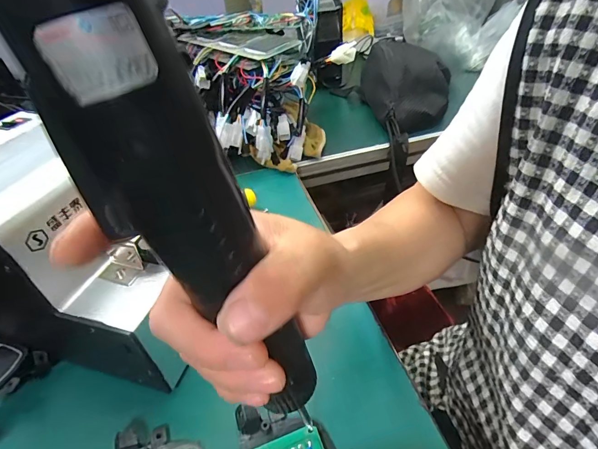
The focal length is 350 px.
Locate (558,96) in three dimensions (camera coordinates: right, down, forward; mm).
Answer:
(138, -68, 181)

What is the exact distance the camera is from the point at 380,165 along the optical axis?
0.554 m

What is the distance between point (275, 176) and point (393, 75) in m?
0.255

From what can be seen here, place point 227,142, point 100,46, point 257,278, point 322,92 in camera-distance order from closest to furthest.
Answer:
point 100,46, point 257,278, point 227,142, point 322,92

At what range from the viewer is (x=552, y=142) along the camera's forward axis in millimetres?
189

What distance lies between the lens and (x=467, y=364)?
0.289 meters

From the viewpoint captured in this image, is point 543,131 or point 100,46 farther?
point 543,131

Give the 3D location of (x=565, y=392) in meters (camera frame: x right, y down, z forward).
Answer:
(0.143, 0.090, 0.187)

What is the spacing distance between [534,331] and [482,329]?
6.9 centimetres

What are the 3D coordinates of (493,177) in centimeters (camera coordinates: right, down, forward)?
(13.8, -3.3, 24.4)

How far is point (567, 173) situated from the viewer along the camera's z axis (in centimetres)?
18.1

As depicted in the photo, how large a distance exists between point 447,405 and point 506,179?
0.219 metres

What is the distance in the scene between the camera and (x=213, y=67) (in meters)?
0.505

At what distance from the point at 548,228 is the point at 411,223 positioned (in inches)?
3.30

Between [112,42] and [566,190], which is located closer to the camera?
[112,42]

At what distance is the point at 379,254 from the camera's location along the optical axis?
21.3cm

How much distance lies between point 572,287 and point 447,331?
0.288 meters

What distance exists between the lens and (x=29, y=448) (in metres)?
0.233

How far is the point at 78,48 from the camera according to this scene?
76mm

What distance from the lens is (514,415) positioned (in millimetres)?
215

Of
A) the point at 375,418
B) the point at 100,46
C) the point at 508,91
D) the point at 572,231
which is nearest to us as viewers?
the point at 100,46

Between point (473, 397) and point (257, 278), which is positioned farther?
point (473, 397)

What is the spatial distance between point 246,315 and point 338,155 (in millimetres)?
403
